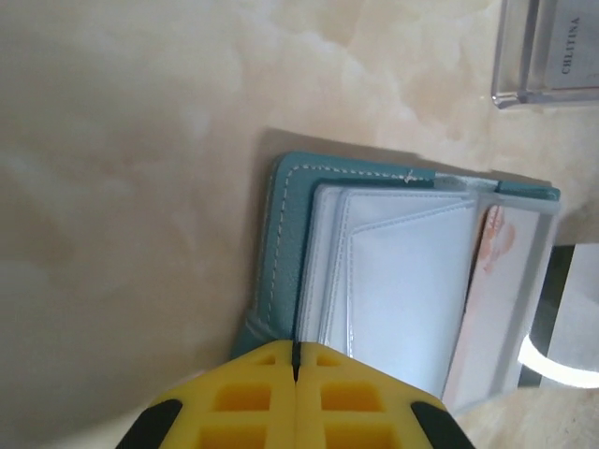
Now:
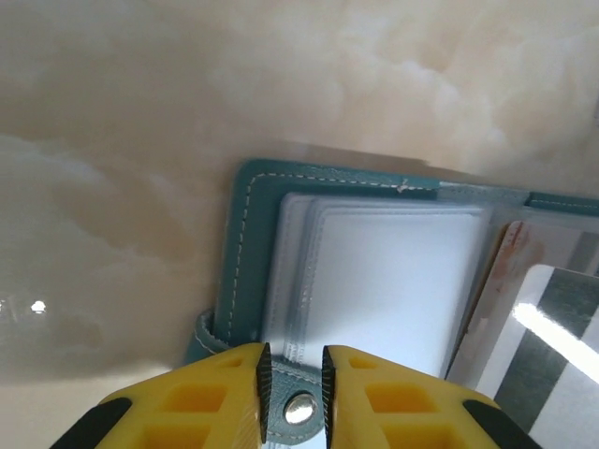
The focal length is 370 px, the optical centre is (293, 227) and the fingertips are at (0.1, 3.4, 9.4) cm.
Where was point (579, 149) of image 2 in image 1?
[485, 129]
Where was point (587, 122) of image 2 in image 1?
[485, 100]
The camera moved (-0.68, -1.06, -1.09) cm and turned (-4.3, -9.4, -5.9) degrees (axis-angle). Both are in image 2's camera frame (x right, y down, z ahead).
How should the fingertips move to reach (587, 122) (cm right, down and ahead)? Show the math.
Same point in image 1: (485, 100)
Lens distortion: small
With the camera's turn undone = (485, 100) rotated by (4.3, 9.4, 5.9) degrees = (594, 78)
Parallax in y = 78 − 122 = -44 px
Pixels from centre = 78 − 227 = -149 px
Depth = (focal length × move down − pixels from centre × move ahead) / parallax = (370 × (-1.06) − (-149) × (-1.09)) / (-44) = (-392.2 − 162.41) / (-44) = -554.61 / (-44) = 12.6 cm
Right of the camera ≈ 10.2 cm
Down from the camera ≈ -3.7 cm
From the fingertips = (right, down, depth) − fingertips = (10.2, -3.7, 12.6) − (0.1, 3.4, 9.4) = (10.1, -7.1, 3.2) cm
Would closing now pinch that exact spot? no
